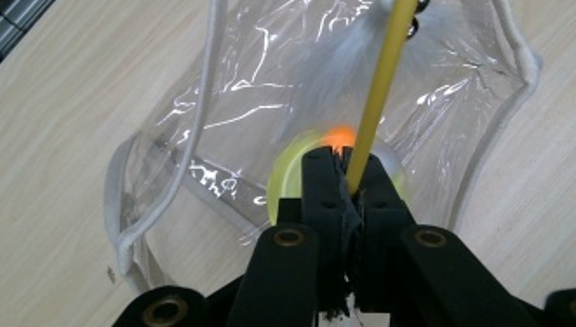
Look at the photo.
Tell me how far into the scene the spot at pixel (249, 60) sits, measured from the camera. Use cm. The camera is 34.4 cm from the spot at pixel (249, 60).
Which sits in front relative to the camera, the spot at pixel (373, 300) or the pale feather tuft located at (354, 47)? That's the spot at pixel (373, 300).
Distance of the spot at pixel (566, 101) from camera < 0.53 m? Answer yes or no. Yes
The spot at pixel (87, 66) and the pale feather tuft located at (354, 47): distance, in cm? Somewhere around 25.0 cm.
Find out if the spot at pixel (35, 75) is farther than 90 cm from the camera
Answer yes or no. No
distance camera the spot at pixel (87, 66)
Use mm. Maybe 363 mm.
